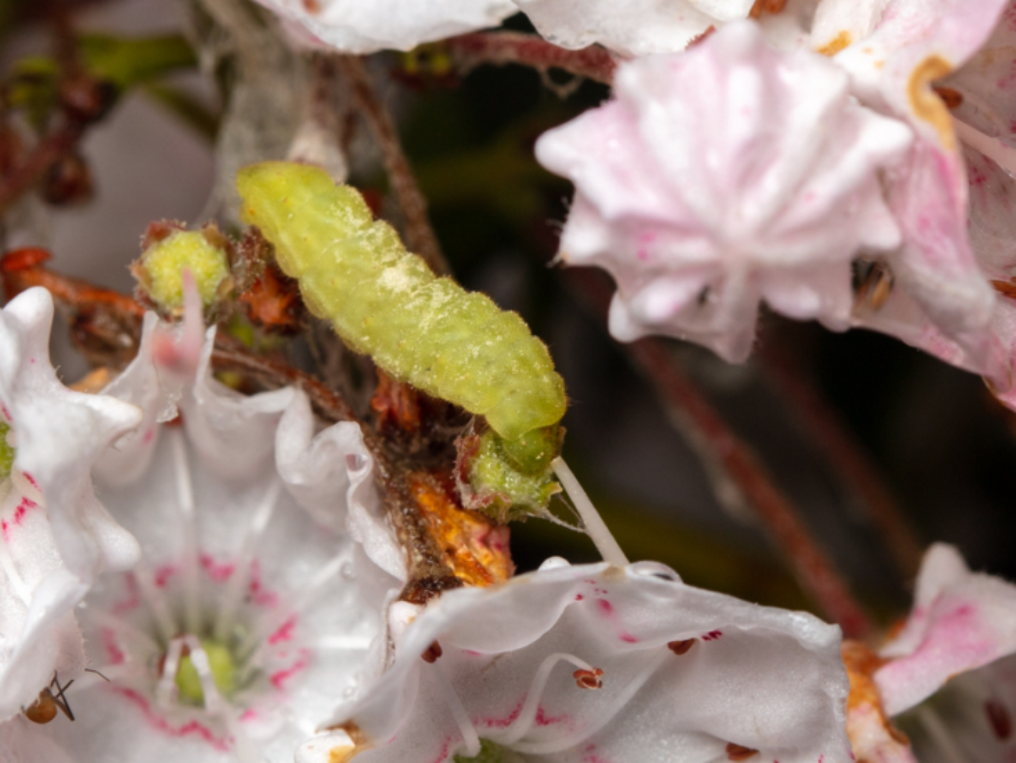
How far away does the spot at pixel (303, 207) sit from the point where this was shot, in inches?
approximately 3.7 inches
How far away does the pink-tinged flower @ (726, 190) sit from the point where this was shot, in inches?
approximately 3.2 inches
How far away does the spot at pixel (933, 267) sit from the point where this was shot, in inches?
approximately 3.2 inches
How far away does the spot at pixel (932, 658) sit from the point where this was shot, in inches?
approximately 4.0 inches
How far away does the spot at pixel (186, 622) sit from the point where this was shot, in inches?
approximately 4.0 inches
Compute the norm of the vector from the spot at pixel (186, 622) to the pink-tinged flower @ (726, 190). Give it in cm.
approximately 3.6 centimeters
